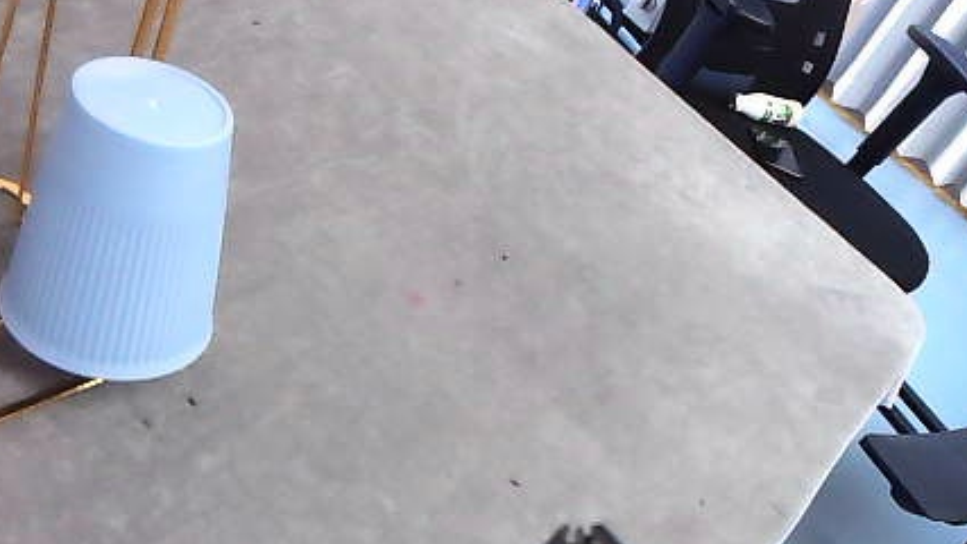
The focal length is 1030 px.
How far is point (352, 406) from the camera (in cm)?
52.2
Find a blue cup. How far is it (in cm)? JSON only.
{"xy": [107, 289], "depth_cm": 38.6}
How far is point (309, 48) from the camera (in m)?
0.721
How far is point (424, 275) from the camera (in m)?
0.619
